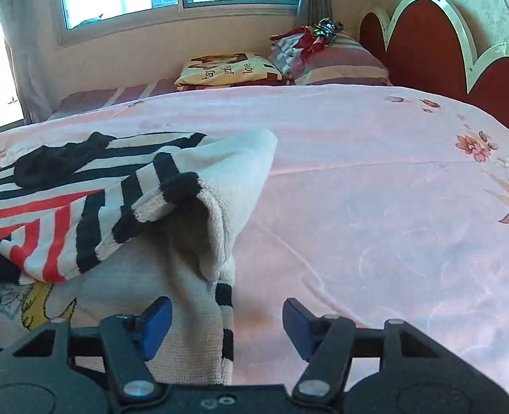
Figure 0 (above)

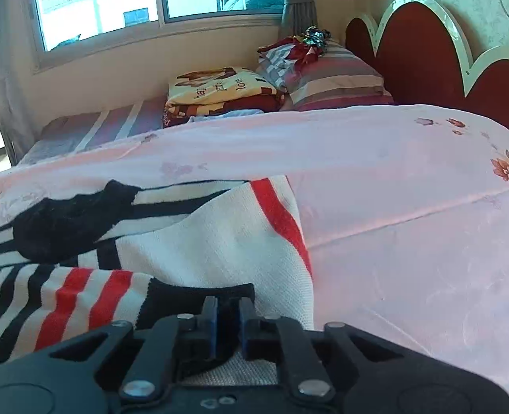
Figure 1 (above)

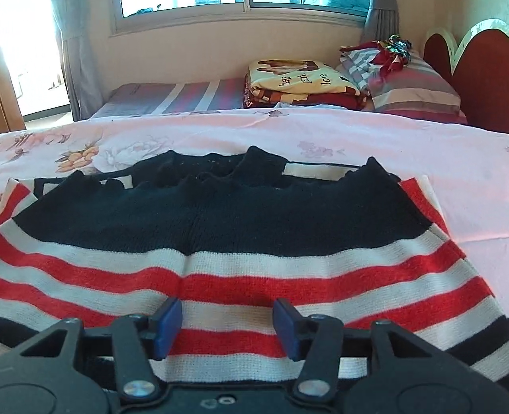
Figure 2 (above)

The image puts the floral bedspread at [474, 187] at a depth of 0.290 m.
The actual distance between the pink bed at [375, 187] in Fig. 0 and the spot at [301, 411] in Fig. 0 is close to 0.250 m.
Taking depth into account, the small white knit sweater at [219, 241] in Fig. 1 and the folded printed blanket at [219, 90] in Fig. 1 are 1.088 m apart.
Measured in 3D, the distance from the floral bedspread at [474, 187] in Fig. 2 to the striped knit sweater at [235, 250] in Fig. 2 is 0.306 m.
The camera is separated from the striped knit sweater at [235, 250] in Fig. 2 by 0.189 m.
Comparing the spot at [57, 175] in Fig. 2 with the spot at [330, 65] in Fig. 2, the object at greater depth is the spot at [330, 65] in Fig. 2.
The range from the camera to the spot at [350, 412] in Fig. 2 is 0.045 m.
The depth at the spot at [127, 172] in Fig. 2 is 0.291 m.
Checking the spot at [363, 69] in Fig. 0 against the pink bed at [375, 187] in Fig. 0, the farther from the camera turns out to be the spot at [363, 69] in Fig. 0.
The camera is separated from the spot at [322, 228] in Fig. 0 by 0.224 m.
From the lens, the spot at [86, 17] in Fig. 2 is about 1.360 m away.
